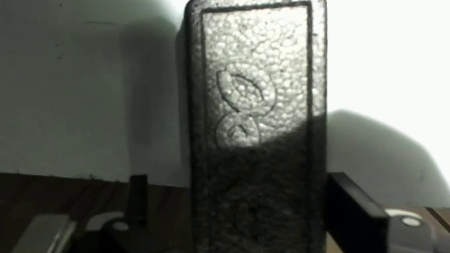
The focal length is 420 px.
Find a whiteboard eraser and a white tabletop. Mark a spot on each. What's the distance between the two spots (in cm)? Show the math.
Whiteboard eraser: at (256, 119), depth ~ 15.2 cm
White tabletop: at (41, 96), depth ~ 19.6 cm
Offset across the image ~ 9.3 cm
Depth offset = 19.6 - 15.2 = 4.4 cm
Distance = sqrt(offset across the image**2 + depth offset**2) = sqrt(9.3**2 + 4.4**2) = 10.3 cm
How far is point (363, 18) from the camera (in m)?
0.171
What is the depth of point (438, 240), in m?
0.120
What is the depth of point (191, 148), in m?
0.160
